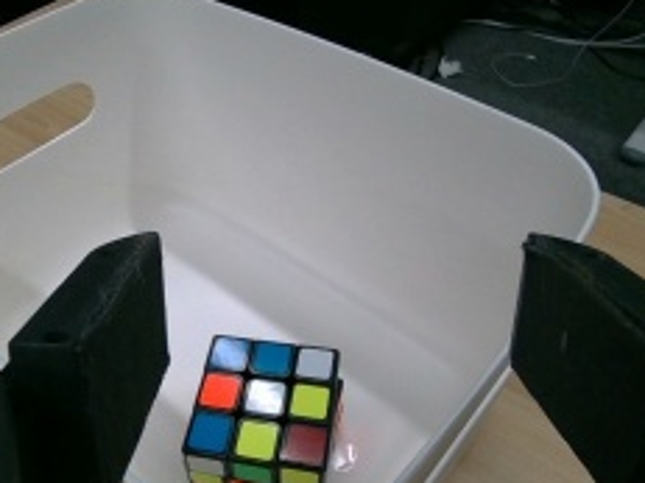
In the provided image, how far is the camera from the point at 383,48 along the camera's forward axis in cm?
163.7

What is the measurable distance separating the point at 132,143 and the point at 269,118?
9.7 cm

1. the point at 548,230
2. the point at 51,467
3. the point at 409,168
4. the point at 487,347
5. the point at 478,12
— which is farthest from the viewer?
the point at 478,12

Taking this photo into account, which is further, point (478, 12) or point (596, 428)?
point (478, 12)

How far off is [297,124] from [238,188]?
78 millimetres

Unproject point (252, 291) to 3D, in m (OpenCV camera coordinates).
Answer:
(-0.041, 0.030, 0.355)

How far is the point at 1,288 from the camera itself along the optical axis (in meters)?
0.326

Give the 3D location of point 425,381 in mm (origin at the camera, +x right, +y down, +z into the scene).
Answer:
(53, 73, 317)

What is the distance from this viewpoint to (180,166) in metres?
0.378

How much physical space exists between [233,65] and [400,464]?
21.5 centimetres

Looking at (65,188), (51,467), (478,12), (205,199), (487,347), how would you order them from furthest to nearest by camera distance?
1. (478,12)
2. (205,199)
3. (65,188)
4. (487,347)
5. (51,467)

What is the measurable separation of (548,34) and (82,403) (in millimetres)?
2055

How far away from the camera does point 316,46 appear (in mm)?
273

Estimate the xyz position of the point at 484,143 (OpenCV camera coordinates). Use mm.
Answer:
(64, -39, 244)

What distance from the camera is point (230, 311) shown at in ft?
1.137

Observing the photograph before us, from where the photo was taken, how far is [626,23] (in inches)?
73.40

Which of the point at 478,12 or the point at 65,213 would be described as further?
the point at 478,12

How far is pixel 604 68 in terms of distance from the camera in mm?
1756

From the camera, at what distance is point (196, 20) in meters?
0.308

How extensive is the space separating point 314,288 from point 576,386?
0.890 ft

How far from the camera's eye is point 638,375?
0.073 metres

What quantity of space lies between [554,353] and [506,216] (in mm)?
169

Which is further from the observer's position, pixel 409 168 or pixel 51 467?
pixel 409 168
